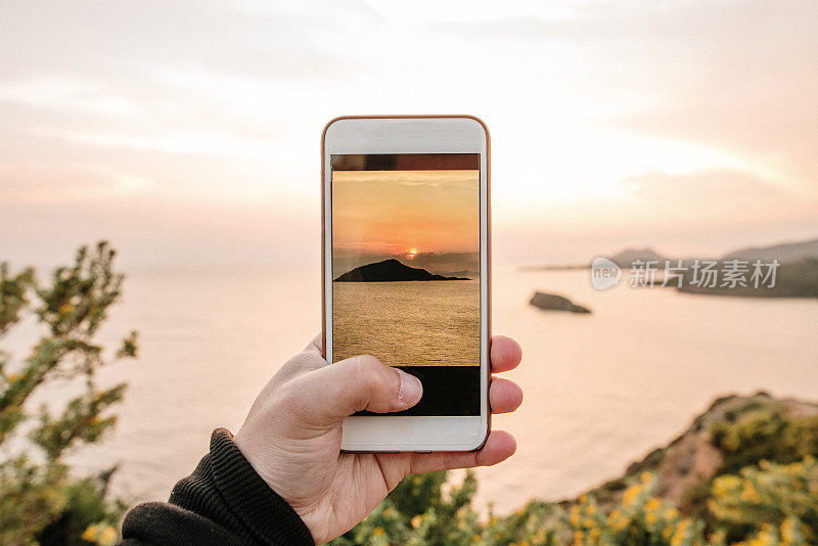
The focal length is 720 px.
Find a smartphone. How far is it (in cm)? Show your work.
Position in the image: (410, 272)
Edges: (398, 116), (425, 450)
Size in pixels = √((425 - 398)² + (450 - 116)²) = 335 px
Actual size ≈ 14.4 cm
Distance = focal length × actual size / size in pixels = 720 × 14.4 / 335 = 30.9 cm
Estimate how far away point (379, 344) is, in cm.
31.1
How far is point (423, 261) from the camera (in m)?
0.308
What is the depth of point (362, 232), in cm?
31.1
